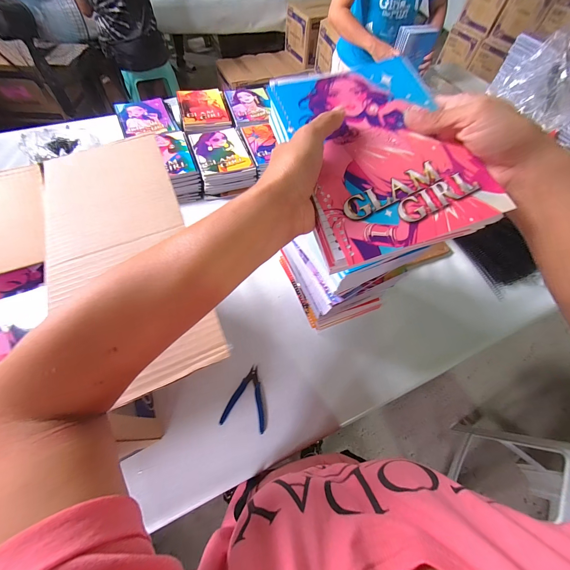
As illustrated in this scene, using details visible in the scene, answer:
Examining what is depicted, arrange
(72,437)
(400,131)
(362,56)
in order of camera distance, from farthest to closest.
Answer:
1. (362,56)
2. (400,131)
3. (72,437)

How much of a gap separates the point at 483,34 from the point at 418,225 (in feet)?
7.71

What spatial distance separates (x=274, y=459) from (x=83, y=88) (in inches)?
98.10

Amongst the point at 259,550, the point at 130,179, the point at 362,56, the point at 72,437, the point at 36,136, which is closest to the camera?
the point at 72,437

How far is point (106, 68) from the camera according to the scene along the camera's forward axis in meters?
1.75

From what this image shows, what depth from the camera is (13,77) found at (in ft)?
4.03

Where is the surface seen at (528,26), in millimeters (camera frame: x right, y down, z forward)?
(1376, -1455, 1451)

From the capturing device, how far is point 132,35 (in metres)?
1.36

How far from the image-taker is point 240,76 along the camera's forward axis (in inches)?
68.56

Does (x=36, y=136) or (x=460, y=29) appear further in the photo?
(x=460, y=29)

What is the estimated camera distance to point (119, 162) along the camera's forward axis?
394 mm

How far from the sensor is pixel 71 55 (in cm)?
116.2

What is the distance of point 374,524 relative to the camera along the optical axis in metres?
0.20

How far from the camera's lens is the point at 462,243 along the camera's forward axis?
702mm

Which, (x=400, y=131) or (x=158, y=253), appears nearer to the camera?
(x=158, y=253)

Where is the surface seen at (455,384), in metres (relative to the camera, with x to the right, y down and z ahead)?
(0.870, 0.506, 1.312)

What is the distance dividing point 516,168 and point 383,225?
4.53 inches

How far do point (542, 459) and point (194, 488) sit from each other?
4.275 feet

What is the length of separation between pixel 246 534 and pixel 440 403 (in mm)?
1374

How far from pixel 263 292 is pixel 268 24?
7.126 ft

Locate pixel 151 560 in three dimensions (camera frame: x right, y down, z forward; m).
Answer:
(-0.064, 0.133, 0.124)

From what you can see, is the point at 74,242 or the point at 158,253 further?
the point at 74,242

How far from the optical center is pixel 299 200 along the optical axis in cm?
18.8
